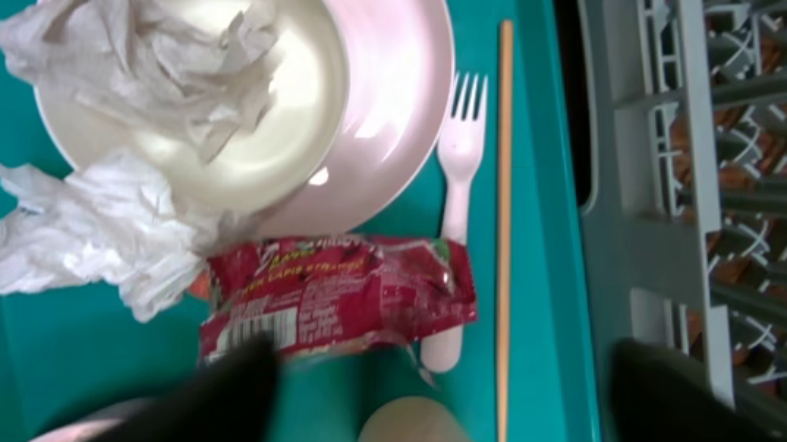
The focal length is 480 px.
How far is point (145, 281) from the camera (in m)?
0.183
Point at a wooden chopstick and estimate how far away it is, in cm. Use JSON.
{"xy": [507, 24], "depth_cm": 25.7}
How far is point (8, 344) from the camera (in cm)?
22.6
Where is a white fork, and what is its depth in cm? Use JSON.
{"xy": [462, 141], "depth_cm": 25.4}
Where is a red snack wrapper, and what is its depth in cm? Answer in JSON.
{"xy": [348, 293], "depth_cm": 19.0}
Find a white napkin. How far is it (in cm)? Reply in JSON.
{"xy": [97, 46], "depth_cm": 16.8}
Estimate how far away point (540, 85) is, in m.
0.259
